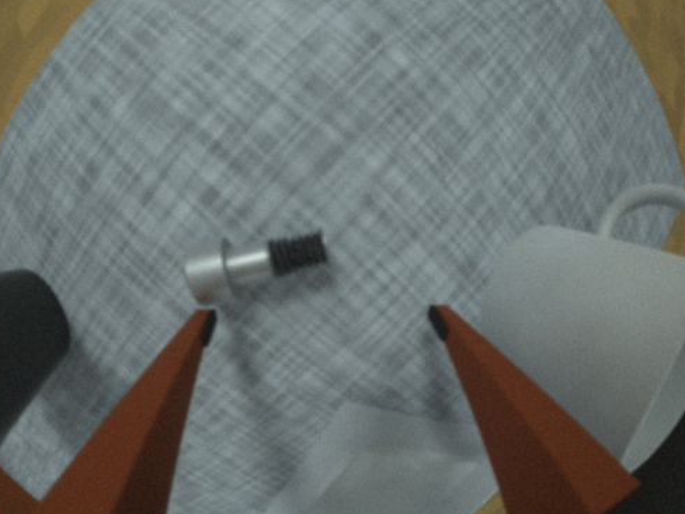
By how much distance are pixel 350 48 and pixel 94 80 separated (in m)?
0.12

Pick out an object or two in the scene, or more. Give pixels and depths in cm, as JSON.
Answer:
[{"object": "mug", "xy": [604, 318], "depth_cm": 7.9}, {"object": "bolt", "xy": [247, 264], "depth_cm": 10.8}, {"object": "tray", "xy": [378, 489], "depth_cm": 17.1}]

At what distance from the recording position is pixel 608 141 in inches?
5.70

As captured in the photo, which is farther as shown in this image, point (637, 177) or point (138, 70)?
point (637, 177)

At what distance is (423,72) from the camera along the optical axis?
0.12m

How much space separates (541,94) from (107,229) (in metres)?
0.23

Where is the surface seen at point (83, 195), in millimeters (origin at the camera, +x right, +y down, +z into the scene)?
(-117, -26, 108)

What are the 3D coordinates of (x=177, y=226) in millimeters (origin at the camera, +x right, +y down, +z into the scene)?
(-69, -12, 119)

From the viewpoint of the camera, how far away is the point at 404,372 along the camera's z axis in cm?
15.2

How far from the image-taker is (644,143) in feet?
0.50

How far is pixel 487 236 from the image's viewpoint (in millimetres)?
142

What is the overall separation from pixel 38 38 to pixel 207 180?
13.9 centimetres

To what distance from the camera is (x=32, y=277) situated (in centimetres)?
10.6

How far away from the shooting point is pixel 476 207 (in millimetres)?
138

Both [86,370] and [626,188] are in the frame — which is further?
[626,188]

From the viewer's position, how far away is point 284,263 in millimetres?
112

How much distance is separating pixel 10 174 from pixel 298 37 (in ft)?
0.55

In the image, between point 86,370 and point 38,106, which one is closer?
point 38,106
